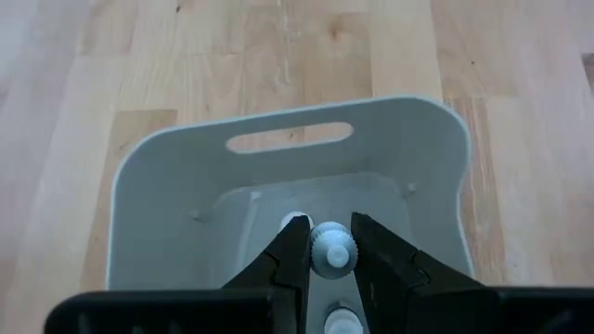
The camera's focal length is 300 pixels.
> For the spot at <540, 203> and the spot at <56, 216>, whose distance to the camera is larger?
spot at <56, 216>
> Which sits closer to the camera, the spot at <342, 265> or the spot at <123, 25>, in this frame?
spot at <342, 265>
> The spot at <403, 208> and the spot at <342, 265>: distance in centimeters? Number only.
10.3
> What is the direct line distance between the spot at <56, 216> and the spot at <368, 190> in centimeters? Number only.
20.5
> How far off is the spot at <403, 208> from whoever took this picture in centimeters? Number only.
17.7
